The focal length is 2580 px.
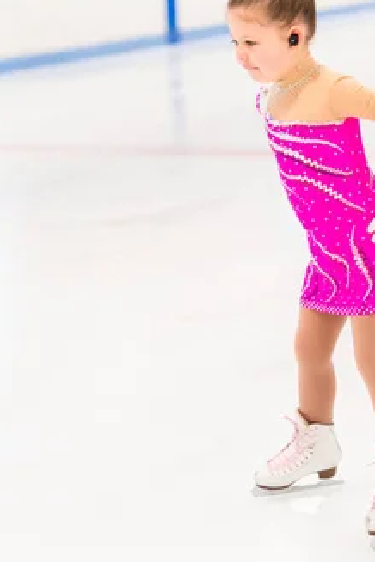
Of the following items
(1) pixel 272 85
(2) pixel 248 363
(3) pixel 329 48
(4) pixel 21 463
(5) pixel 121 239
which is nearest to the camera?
(1) pixel 272 85

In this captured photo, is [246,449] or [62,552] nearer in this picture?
[62,552]

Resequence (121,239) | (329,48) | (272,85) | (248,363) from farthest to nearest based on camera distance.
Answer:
(329,48), (121,239), (248,363), (272,85)

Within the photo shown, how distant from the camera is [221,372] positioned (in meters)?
5.06

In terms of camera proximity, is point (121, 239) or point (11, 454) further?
point (121, 239)

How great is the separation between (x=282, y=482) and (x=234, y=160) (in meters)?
6.16

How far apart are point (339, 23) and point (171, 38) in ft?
8.52

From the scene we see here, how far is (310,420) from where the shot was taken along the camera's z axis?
3949 mm

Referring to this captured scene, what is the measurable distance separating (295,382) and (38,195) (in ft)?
13.1

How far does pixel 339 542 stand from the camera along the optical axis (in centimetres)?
356

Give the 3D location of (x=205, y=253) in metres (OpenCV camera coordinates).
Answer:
(0.05, -0.08, 7.02)

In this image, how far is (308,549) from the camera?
352 centimetres

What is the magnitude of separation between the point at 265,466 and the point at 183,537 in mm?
374

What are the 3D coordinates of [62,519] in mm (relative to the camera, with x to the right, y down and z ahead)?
(-182, 349, 3770)

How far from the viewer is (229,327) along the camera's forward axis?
5654mm

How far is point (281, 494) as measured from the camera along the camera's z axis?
3.91 meters

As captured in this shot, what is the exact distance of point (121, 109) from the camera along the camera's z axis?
13.0 meters

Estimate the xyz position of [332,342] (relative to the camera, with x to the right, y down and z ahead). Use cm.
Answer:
(21, 9, 376)

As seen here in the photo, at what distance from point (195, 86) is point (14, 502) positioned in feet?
35.1

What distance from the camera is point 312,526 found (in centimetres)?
367

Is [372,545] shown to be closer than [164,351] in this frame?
Yes

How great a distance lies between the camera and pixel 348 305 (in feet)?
11.5

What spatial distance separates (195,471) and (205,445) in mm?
216
